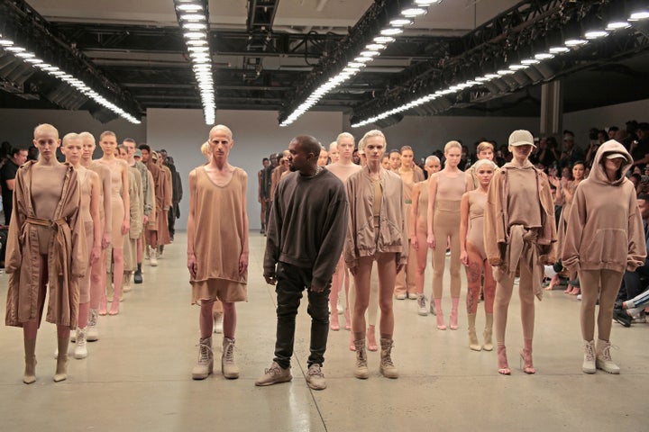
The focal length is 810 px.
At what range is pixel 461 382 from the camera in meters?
5.60

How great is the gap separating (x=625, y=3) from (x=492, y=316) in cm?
321

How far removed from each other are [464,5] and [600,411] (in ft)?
27.2

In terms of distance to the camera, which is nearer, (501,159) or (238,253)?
(238,253)

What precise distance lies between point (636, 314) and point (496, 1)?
5.79 m

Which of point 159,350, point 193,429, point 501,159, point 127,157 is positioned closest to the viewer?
point 193,429

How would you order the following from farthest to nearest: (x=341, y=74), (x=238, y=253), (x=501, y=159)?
(x=501, y=159), (x=341, y=74), (x=238, y=253)

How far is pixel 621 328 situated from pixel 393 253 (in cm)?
325

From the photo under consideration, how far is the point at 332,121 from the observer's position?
22391mm

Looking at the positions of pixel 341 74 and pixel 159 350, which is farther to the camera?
pixel 341 74

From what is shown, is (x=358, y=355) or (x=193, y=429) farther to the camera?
(x=358, y=355)

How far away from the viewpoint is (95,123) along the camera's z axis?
25328 mm

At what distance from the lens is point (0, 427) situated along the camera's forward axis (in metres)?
4.54

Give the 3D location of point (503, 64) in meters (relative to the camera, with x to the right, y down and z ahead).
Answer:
(2.42, -2.06, 10.91)

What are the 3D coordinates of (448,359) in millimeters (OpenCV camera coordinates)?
(965, 1119, 6270)

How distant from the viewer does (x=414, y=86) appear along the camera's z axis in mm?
15539

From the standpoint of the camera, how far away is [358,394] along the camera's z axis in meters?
5.26

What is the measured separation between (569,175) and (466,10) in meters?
2.97

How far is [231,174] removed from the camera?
18.3 feet

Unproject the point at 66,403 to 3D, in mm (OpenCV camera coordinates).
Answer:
(-1595, 1161, 4977)

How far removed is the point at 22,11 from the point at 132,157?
2.70 m

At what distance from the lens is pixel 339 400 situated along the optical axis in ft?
16.9

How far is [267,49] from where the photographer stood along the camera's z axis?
13.8m
